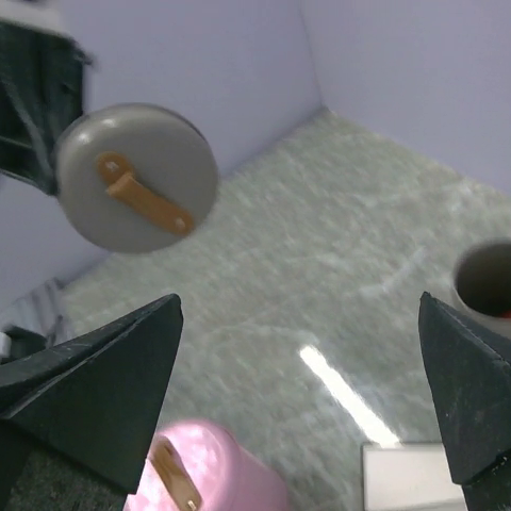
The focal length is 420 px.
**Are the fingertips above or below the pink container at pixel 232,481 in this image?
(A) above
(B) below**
A

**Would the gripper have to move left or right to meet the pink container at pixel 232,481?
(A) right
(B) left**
B

